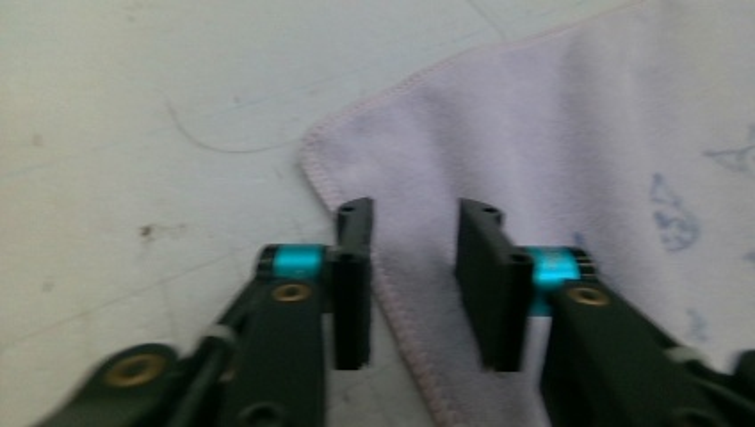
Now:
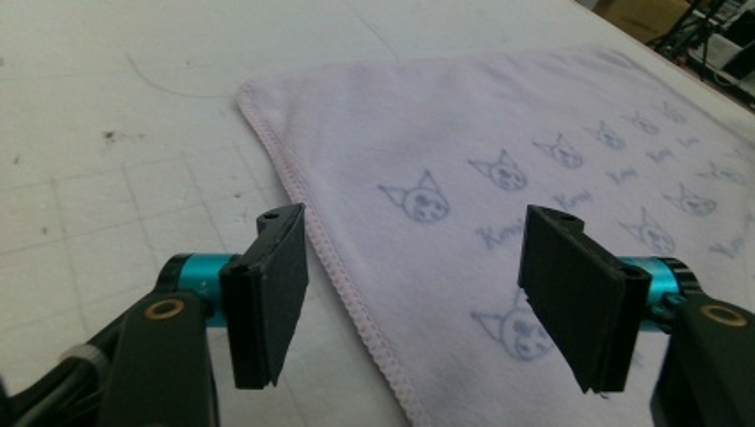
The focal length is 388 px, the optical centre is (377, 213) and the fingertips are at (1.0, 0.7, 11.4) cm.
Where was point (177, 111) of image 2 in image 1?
[224, 179]
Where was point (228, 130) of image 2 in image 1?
[287, 201]
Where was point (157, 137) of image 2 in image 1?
[201, 226]
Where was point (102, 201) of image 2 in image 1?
[138, 339]
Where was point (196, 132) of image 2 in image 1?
[248, 210]
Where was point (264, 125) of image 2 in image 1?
[336, 193]
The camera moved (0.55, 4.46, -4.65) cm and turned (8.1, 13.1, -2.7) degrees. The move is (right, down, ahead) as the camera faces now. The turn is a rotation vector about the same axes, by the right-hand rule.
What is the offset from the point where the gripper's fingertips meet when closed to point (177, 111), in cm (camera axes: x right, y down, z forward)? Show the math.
Match in image 1: (224, 179)
Lens distortion: small
Without the rotation = (224, 179) rotated by (-8.1, -13.1, 2.7) degrees = (111, 223)
Disparity in y = 223 - 111 = 112 px
Pixels from centre = 223 - 213 = 10 px
Depth = (focal length · move down - pixels from centre · move ahead) / disparity = (388 · 4.46 - 10 · (-4.65)) / 112 = (1730.48 - (-46.5)) / 112 = 1776.98 / 112 = 15.9 cm
Right of the camera = (x - centre x) · depth / focal length = (177 - 377) · 15.9 / 388 = -8.2 cm
Down from the camera = (y - centre y) · depth / focal length = (111 - 213) · 15.9 / 388 = -4.2 cm
Offset = (right, down, depth) - fingertips = (-8.2, -4.2, 15.9) - (1.0, 0.7, 11.4) = (-9.2, -4.9, 4.5) cm
Is that point where the fingertips would close? no
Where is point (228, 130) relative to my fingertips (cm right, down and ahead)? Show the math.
Match in image 1: (287, 201)
Lens distortion: small
Without the rotation = (287, 201) rotated by (-8.1, -13.1, 2.7) degrees = (185, 251)
Disparity in y = 251 - 130 = 121 px
Pixels from centre = 251 - 213 = 38 px
Depth = (focal length · move down - pixels from centre · move ahead) / disparity = (388 · 4.46 - 38 · (-4.65)) / 121 = (1730.48 - (-176.7)) / 121 = 1907.18 / 121 = 15.8 cm
Right of the camera = (x - centre x) · depth / focal length = (228 - 377) · 15.8 / 388 = -6.1 cm
Down from the camera = (y - centre y) · depth / focal length = (130 - 213) · 15.8 / 388 = -3.4 cm
Offset = (right, down, depth) - fingertips = (-6.1, -3.4, 15.8) - (1.0, 0.7, 11.4) = (-7.1, -4.1, 4.4) cm
Is that point where the fingertips would close? no
